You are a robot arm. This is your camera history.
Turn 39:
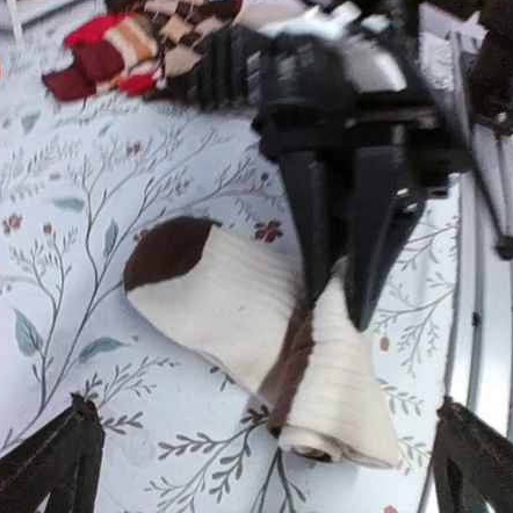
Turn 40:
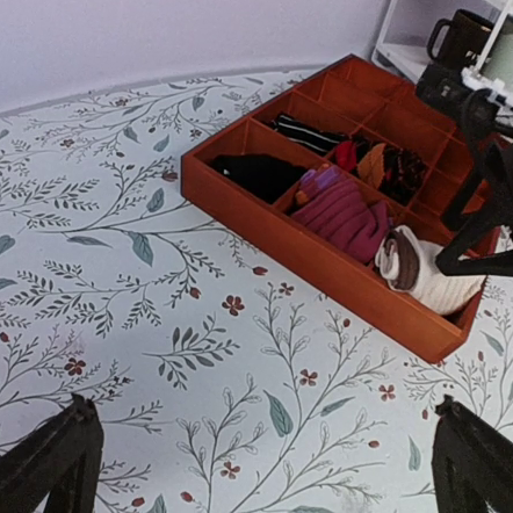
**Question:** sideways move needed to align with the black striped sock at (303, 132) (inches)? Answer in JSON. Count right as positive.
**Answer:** {"right_in": 1.5}

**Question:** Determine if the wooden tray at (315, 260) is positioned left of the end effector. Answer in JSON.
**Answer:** {"answer": false}

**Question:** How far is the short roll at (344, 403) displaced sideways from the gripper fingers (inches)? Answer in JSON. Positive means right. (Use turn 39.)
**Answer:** {"right_in": 1.1}

